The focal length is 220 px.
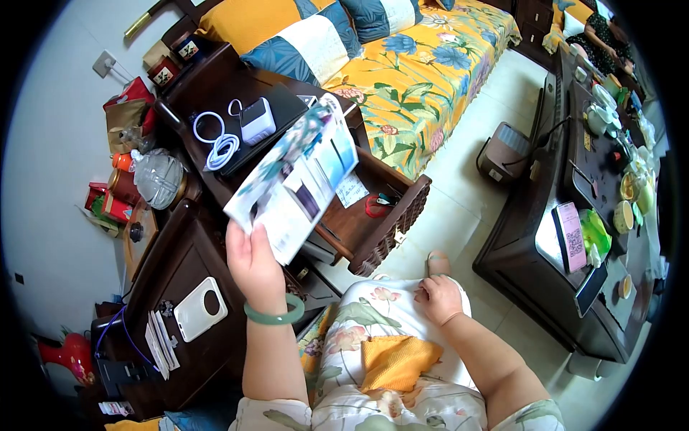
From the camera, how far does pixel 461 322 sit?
1.002 ft

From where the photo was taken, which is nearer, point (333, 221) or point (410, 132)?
point (333, 221)

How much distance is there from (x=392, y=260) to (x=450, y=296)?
529 mm

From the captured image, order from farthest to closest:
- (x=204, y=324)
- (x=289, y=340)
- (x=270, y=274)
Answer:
(x=204, y=324) → (x=289, y=340) → (x=270, y=274)

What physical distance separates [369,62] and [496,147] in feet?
2.176

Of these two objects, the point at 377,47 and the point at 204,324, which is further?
the point at 377,47

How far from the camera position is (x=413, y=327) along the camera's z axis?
0.388 meters

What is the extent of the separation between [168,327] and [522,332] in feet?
4.253

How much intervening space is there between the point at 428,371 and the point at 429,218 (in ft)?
2.162

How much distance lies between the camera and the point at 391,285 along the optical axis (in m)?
0.464

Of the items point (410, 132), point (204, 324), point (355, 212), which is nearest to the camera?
point (204, 324)

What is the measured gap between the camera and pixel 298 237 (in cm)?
30.3

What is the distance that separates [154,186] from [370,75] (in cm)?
82.9

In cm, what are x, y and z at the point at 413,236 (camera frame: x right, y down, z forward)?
(31.4, 12.3, 88.7)

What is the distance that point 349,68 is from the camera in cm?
80.7

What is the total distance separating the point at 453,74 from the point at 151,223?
1.159 metres

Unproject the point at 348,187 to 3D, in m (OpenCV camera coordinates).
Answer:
(0.025, -0.046, 0.510)

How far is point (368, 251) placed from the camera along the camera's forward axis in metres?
0.336

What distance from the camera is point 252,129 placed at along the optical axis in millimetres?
363

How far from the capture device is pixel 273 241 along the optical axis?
0.269 meters

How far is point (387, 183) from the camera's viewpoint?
0.479 metres

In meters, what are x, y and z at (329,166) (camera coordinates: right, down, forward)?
(-0.012, -0.058, 0.315)

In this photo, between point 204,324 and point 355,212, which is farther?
point 355,212
